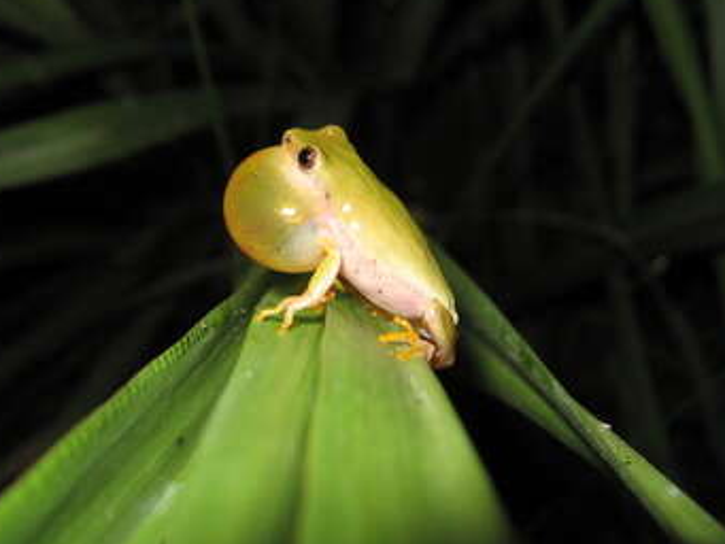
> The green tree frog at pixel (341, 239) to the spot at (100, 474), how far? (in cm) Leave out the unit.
3.6
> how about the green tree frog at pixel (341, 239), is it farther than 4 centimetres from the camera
Yep.
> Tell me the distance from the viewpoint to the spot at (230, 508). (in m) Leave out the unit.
0.050
